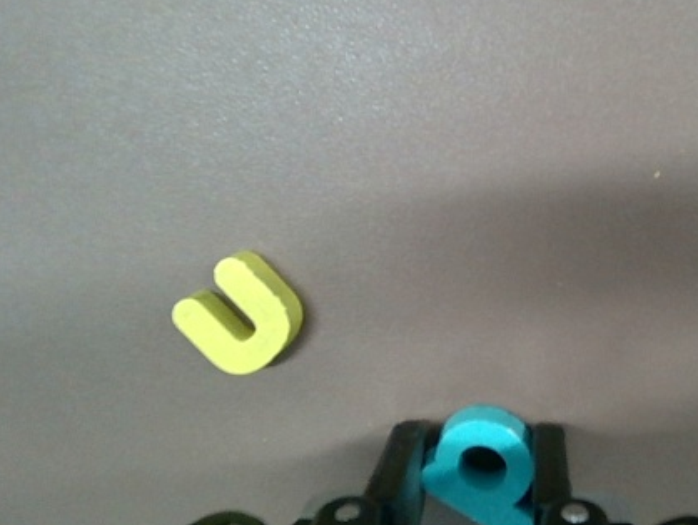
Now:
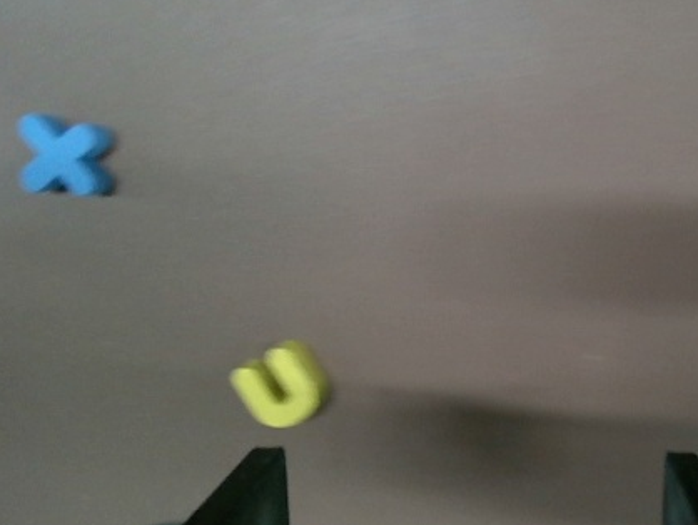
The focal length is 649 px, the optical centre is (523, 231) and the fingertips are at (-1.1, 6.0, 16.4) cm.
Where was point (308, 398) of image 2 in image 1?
[279, 318]
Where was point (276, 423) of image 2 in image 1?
[240, 369]
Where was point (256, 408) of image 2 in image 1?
[211, 352]
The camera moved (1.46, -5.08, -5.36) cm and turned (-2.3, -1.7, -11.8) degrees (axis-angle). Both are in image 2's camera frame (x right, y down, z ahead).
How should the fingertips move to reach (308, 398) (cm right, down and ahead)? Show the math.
In image 1: (279, 318)
Lens distortion: small
Corrected for the turn = (279, 318) rotated by (2.3, 1.7, 11.8) degrees = (292, 242)
Parallax in y = 242 - 398 = -156 px
Pixels from centre = 242 - 231 = 11 px
Depth = (focal length * move down - pixels from centre * move ahead) / parallax = (649 * (-5.08) - 11 * (-5.36)) / (-156) = (-3296.92 - (-58.96)) / (-156) = -3237.96 / (-156) = 20.8 cm
Right of the camera = (x - centre x) * depth / focal length = (308 - 523) * 20.8 / 649 = -6.9 cm
Down from the camera = (y - centre y) * depth / focal length = (398 - 231) * 20.8 / 649 = 5.4 cm
From the fingertips = (right, down, depth) - fingertips = (-6.9, 5.4, 20.8) - (-1.1, 6.0, 16.4) = (-5.8, -0.6, 4.4) cm
Would the fingertips close on that exact spot? no
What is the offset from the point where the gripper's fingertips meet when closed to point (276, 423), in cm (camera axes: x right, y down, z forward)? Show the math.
In image 1: (240, 369)
Lens distortion: small
Corrected for the turn = (240, 369) rotated by (2.3, 1.7, 11.8) degrees = (245, 283)
Parallax in y = 283 - 423 = -140 px
Pixels from centre = 283 - 231 = 52 px
Depth = (focal length * move down - pixels from centre * move ahead) / parallax = (649 * (-5.08) - 52 * (-5.36)) / (-140) = (-3296.92 - (-278.72)) / (-140) = -3018.2 / (-140) = 21.6 cm
Right of the camera = (x - centre x) * depth / focal length = (276 - 523) * 21.6 / 649 = -8.2 cm
Down from the camera = (y - centre y) * depth / focal length = (423 - 231) * 21.6 / 649 = 6.4 cm
From the fingertips = (right, down, depth) - fingertips = (-8.2, 6.4, 21.6) - (-1.1, 6.0, 16.4) = (-7.1, 0.4, 5.2) cm
Would the fingertips close on that exact spot? no
